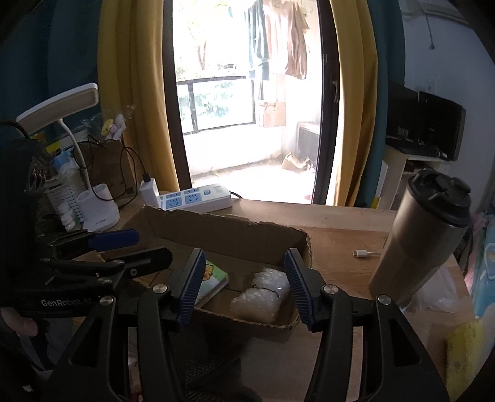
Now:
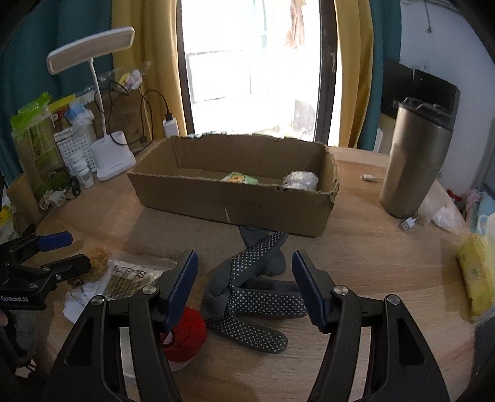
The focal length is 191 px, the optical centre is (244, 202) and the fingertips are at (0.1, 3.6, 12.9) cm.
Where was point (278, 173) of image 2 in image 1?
[254, 256]
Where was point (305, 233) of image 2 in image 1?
[270, 339]
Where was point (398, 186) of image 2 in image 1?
[390, 282]
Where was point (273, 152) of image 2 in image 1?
[248, 238]
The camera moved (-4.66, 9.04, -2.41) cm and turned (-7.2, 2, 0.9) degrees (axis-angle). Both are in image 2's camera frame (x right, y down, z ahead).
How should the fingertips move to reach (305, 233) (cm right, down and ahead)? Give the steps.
In image 1: (270, 339)
Lens distortion: too large to triangulate
Depth by eye ≈ 20.6 cm
Right of the camera ≈ 6.8 cm
Down from the camera ≈ 3.5 cm
From the fingertips = (right, down, depth) − fingertips = (6.8, 3.5, 20.6) − (0.1, 3.6, 12.9) = (6.7, -0.1, 7.7) cm
Is that point where the fingertips would close? no
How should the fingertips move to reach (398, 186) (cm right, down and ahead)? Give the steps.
In image 1: (390, 282)
Lens distortion: too large to triangulate
Depth by eye ≈ 19.8 cm
Right of the camera ≈ 21.0 cm
Down from the camera ≈ -2.2 cm
From the fingertips = (right, down, depth) − fingertips = (21.0, -2.2, 19.8) − (0.1, 3.6, 12.9) = (20.9, -5.8, 6.9) cm
Is that point where the fingertips would close? no
